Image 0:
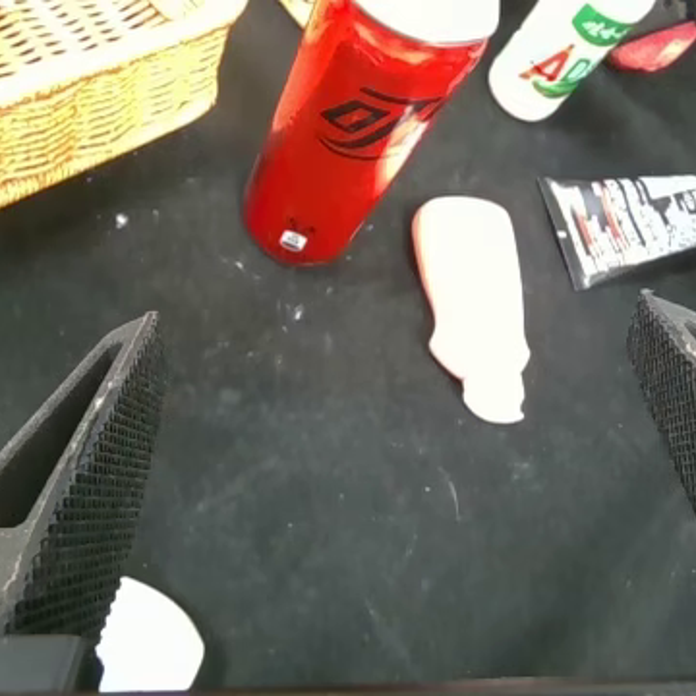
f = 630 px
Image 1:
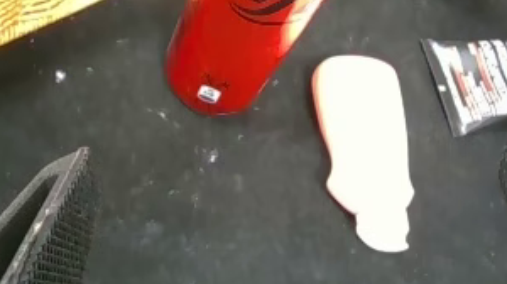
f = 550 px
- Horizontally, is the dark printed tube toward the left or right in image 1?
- Right
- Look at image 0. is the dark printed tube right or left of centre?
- Right
